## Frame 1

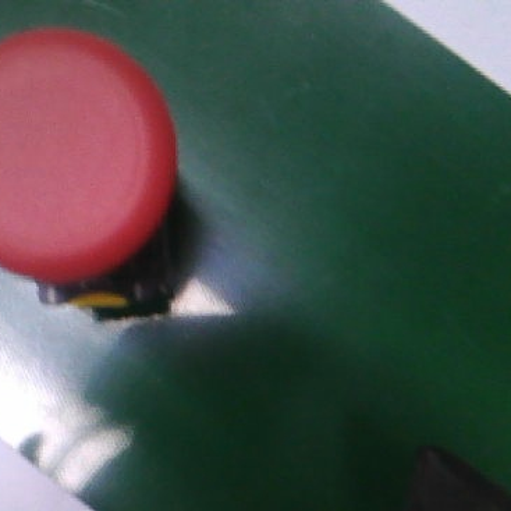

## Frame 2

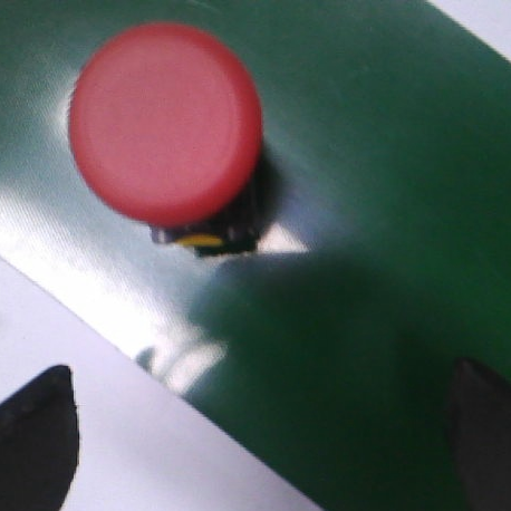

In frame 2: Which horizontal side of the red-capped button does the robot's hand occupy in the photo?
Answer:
right
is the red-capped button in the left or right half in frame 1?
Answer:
left
